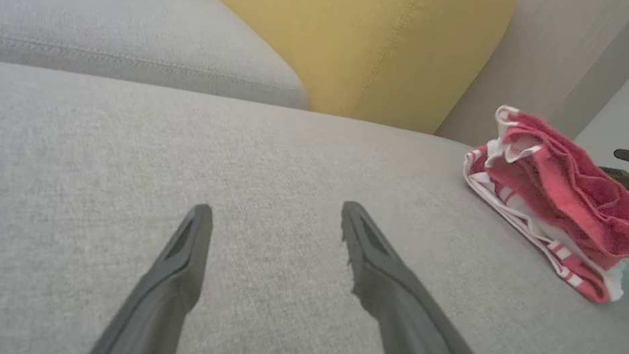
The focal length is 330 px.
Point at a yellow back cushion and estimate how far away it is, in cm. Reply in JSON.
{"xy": [348, 16], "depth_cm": 58.9}
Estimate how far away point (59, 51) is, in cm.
37.6
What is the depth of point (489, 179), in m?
0.323
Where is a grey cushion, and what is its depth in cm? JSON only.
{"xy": [99, 29], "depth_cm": 41.2}
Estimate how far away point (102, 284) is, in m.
0.120
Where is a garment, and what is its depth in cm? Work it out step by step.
Pixel: (557, 197)
Endpoints: (530, 241), (592, 159)
Span in pixels = √((592 - 530)² + (241 - 159)²) = 103 px
Real span ≈ 8.3 cm
Distance = focal length · real span / span in pixels = 330 · 8.3 / 103 = 26.6 cm
